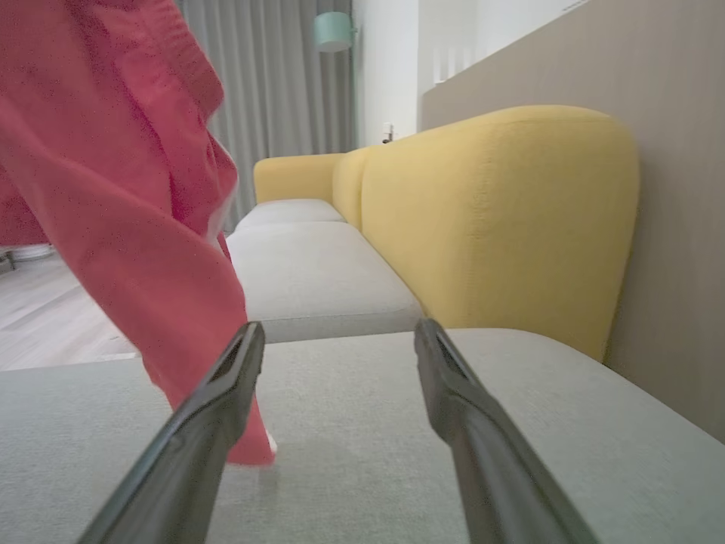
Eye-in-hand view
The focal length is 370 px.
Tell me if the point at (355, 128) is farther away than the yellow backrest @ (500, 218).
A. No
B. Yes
B.
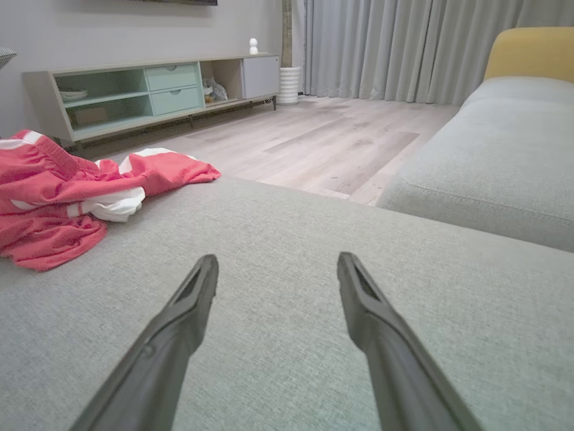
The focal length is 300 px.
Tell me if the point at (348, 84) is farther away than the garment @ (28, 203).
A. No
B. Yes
B.
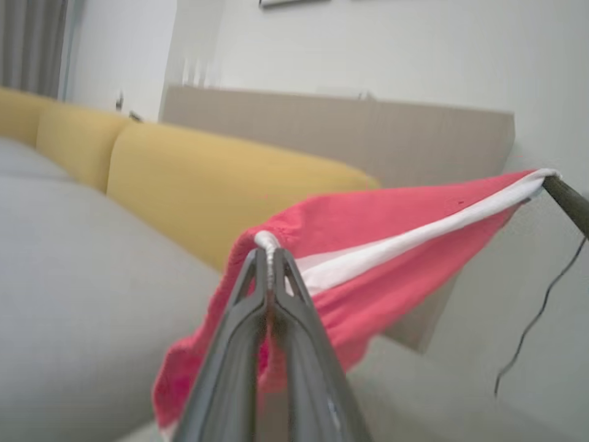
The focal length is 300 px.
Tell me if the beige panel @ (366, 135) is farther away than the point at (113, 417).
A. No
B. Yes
B.
